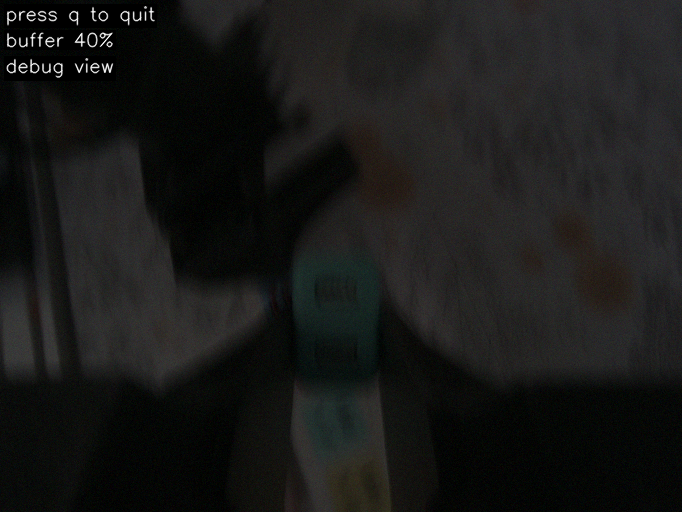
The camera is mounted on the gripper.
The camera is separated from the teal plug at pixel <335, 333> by 12 centimeters.
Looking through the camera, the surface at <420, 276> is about 31 centimeters away.
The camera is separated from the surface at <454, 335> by 30 centimeters.
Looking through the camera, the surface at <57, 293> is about 32 centimeters away.
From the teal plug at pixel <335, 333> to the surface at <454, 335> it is 19 centimeters.
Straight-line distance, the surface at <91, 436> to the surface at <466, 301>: 29 centimeters.
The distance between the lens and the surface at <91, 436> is 3 centimeters.
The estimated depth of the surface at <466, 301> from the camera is 30 centimeters.
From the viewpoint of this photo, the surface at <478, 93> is 34 centimeters away.
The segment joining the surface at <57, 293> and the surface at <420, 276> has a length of 28 centimeters.
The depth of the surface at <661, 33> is 35 centimeters.
